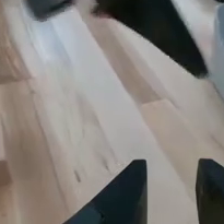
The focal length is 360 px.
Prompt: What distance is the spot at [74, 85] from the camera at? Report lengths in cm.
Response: about 40.3 centimeters

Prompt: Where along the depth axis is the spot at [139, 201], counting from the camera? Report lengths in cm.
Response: about 7.8 centimeters

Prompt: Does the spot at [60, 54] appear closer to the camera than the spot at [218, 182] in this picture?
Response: no

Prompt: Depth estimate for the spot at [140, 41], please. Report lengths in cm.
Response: about 47.7 centimeters

